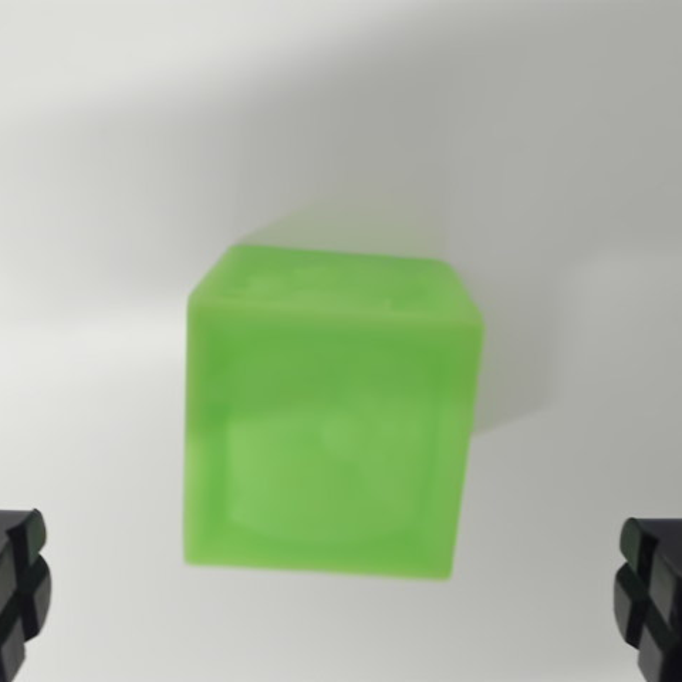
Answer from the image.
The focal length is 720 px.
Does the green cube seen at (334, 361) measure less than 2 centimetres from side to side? No
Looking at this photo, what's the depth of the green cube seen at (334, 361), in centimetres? About 12.5 centimetres
